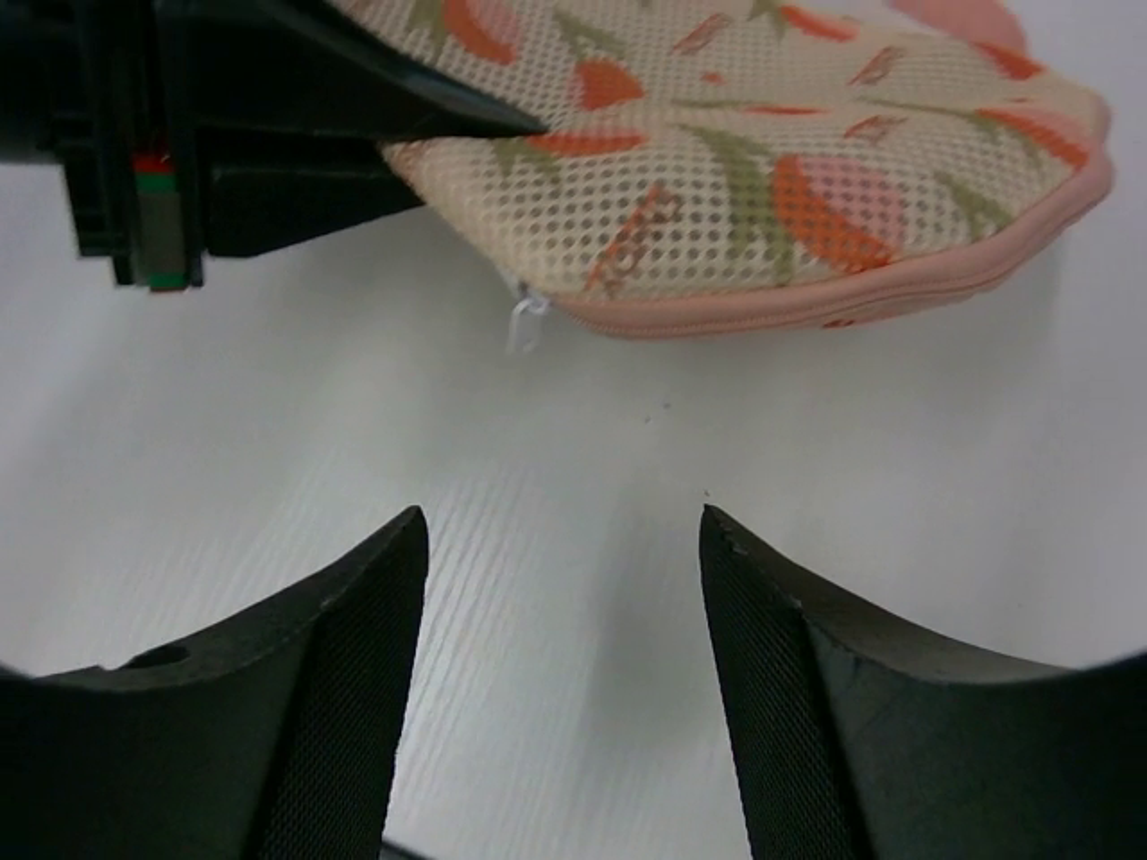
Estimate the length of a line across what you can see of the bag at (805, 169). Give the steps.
Actual size ≈ 15.8 cm
Edge pixels: (393, 169), (1112, 169)
Apparent size = 1112 − 393 = 719 px
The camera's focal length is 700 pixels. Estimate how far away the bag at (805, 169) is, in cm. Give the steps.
Distance = focal length × actual size / apparent size = 700 × 15.8 / 719 = 15.4 cm
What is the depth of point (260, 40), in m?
0.12
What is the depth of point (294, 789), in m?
0.08
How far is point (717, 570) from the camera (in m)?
0.14
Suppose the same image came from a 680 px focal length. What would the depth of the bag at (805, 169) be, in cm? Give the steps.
Distance = focal length × actual size / apparent size = 680 × 15.8 / 719 = 14.9 cm
